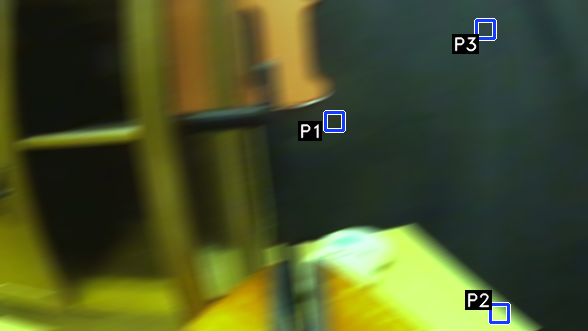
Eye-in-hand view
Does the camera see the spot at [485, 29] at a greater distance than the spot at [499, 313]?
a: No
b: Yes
b
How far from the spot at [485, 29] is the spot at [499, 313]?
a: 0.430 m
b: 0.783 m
b
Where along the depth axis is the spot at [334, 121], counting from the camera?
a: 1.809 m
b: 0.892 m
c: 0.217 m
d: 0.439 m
b
